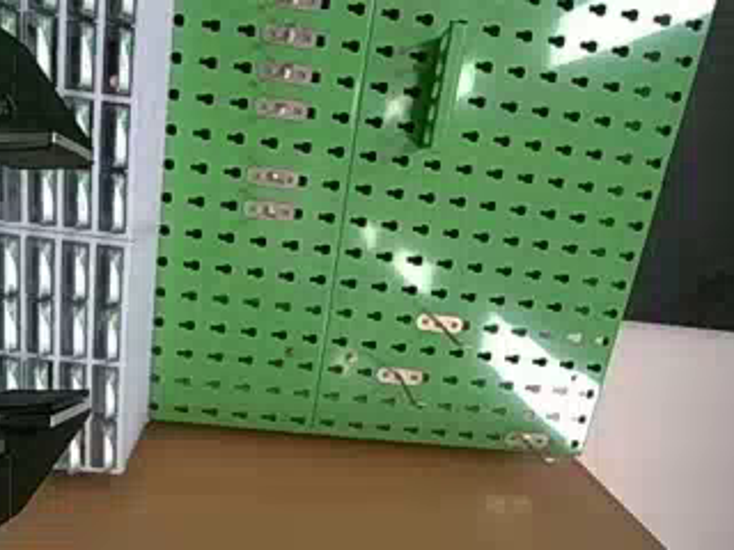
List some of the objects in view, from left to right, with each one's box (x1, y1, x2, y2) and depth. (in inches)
green metal pegboard: [154, 0, 713, 454]; 30.1 in
small beige hook plate: [245, 202, 296, 222]; 29.7 in
small beige hook plate: [248, 167, 300, 188]; 29.3 in
small beige hook plate: [257, 99, 310, 121]; 28.4 in
small beige hook plate: [259, 62, 314, 85]; 27.9 in
small beige hook plate: [264, 25, 319, 48]; 27.4 in
small beige hook plate: [376, 369, 424, 387]; 32.8 in
small beige hook plate: [417, 314, 466, 335]; 32.0 in
green metal bracket: [427, 21, 468, 147]; 25.8 in
small beige hook plate: [505, 433, 550, 451]; 34.4 in

